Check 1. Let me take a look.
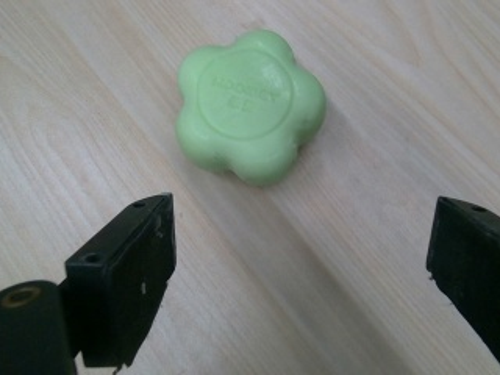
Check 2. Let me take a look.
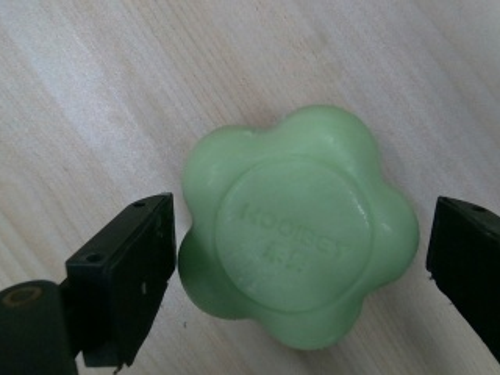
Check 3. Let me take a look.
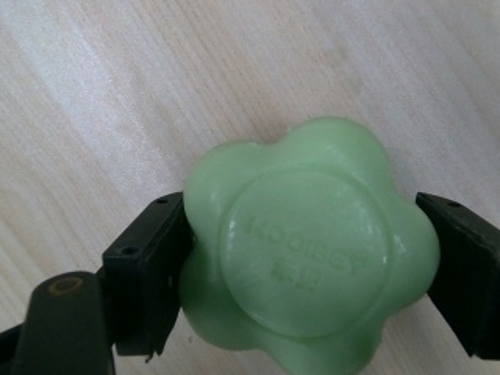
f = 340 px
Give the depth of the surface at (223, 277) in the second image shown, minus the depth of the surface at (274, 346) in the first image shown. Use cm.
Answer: -6.8 cm
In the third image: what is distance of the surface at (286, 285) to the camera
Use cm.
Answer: ~6.3 cm
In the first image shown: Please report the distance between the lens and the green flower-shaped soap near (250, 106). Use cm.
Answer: ~13.3 cm
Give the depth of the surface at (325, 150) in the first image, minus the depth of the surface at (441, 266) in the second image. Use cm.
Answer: 8.0 cm
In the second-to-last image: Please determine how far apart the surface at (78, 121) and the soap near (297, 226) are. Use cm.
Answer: ~8.5 cm
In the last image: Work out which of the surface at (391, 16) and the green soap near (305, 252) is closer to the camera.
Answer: the green soap near (305, 252)
